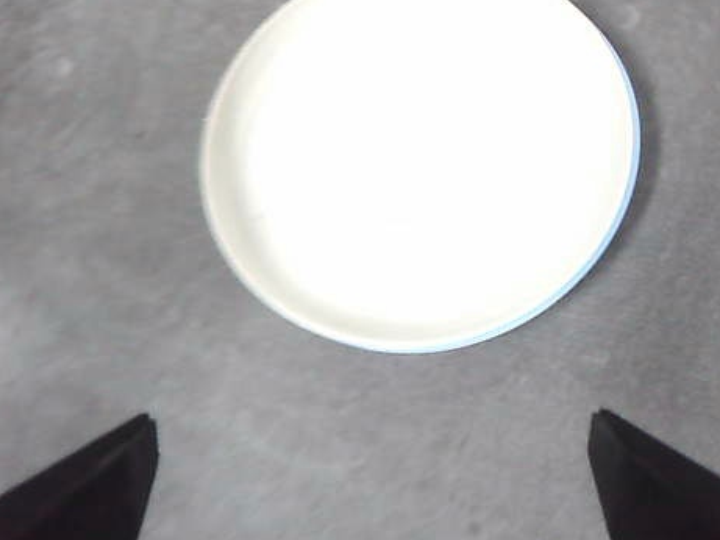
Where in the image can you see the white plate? (x=422, y=149)
